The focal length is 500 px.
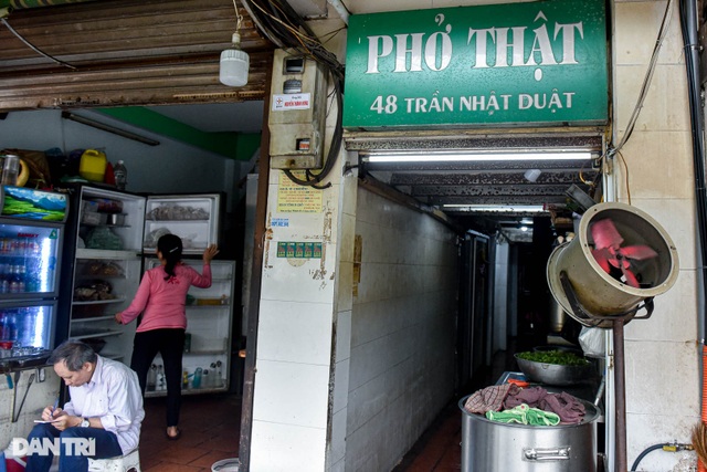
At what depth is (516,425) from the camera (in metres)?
2.41

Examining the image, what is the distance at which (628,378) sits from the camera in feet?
8.45

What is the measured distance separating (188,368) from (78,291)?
5.10 feet

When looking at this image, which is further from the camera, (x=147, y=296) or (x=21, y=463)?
(x=147, y=296)

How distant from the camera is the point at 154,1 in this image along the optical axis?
330 cm

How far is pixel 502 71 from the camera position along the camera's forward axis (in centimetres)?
281

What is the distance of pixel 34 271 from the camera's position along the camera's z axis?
4.73 metres

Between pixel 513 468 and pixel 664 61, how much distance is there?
88.9 inches

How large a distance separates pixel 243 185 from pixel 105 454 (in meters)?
4.51

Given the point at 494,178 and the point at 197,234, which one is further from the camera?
the point at 197,234

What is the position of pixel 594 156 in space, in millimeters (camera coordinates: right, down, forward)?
(1451, -478, 2984)

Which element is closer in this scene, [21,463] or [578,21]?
[578,21]

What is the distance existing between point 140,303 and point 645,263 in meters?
3.96

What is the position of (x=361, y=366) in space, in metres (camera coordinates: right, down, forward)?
(0.06, 0.97, 3.70)

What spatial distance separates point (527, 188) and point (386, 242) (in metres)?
1.44

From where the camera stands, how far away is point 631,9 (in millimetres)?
2711

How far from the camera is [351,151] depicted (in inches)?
127

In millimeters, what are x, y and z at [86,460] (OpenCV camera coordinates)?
(-1593, 1339, 2963)

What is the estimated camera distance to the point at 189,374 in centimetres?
596

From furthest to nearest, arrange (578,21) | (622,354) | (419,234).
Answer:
(419,234) → (578,21) → (622,354)

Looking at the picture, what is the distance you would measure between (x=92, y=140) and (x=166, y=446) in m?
3.62

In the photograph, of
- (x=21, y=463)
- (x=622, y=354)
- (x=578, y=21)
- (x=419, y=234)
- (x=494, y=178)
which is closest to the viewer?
(x=622, y=354)

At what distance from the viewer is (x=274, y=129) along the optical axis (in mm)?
3057
